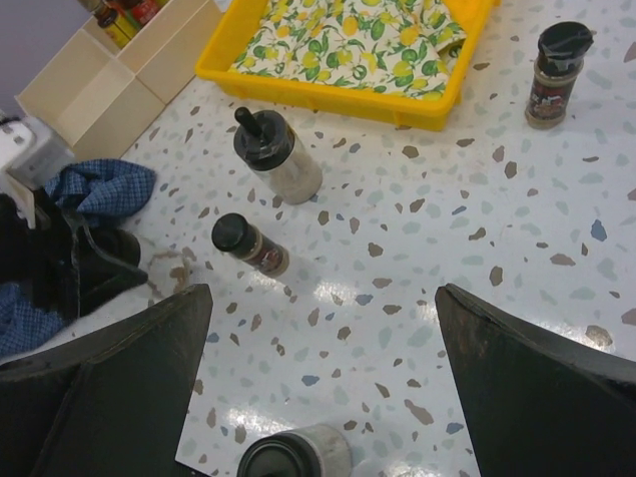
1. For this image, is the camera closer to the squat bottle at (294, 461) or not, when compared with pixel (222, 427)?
Yes
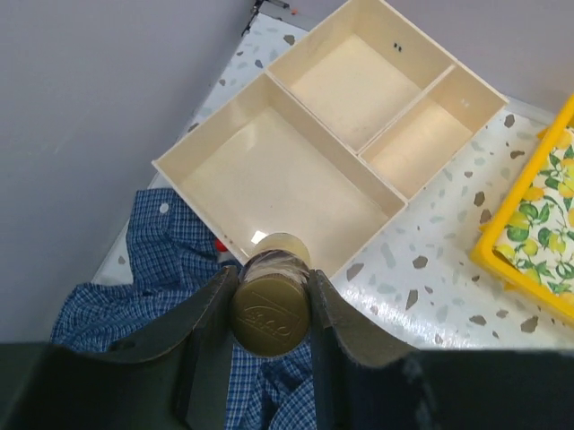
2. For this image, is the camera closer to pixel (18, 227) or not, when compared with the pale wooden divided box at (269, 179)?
Yes
